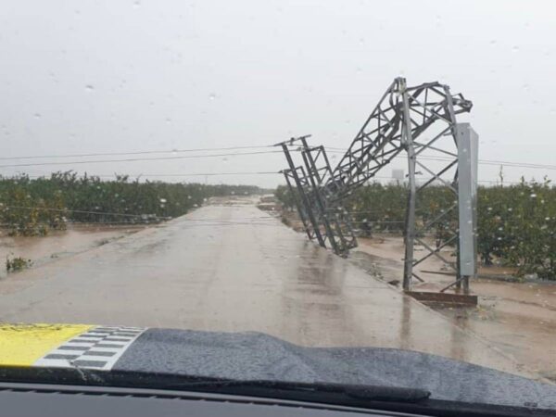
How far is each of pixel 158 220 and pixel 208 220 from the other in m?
5.60

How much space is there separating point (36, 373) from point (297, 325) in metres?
6.04

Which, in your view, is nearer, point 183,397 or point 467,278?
point 183,397

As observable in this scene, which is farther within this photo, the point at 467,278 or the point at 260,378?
the point at 467,278

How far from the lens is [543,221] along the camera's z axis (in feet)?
57.7

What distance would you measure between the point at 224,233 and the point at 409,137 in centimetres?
1411

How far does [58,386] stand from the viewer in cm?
198

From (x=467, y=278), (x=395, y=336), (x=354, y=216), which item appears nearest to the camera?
(x=395, y=336)

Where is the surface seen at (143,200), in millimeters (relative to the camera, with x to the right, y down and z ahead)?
(-8353, -488, 38219)

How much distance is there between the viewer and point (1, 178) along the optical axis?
39.6 meters

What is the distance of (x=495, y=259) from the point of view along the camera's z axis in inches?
868

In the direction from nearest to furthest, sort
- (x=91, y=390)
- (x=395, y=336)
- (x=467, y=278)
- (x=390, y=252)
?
(x=91, y=390), (x=395, y=336), (x=467, y=278), (x=390, y=252)

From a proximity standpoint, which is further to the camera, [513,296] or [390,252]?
[390,252]

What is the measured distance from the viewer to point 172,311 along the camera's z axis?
27.8ft

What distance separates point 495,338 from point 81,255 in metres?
10.9

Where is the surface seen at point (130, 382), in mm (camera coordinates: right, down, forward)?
(-496, 583, 2068)

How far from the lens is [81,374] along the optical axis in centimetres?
207

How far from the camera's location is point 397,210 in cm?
3294

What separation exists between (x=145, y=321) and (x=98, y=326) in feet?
16.1

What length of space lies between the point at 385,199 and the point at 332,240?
620 inches

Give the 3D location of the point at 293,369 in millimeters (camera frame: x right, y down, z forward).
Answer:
(59, 621, 2383)

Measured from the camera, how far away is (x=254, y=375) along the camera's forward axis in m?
2.22

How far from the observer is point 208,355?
2.50 metres
